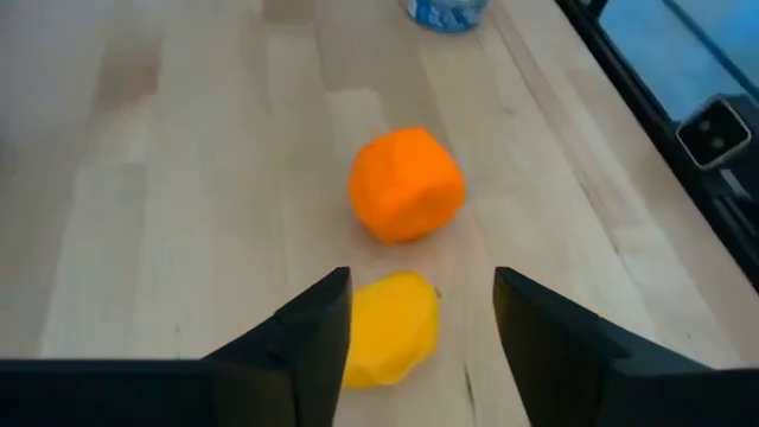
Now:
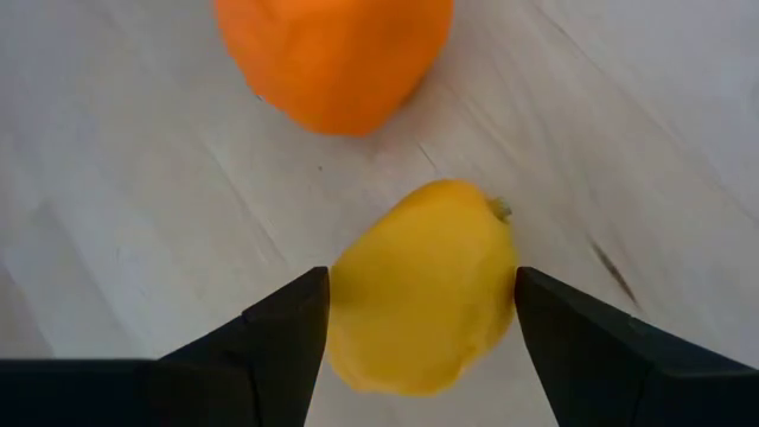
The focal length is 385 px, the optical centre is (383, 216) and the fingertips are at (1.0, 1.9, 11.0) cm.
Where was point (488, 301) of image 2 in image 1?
[431, 328]
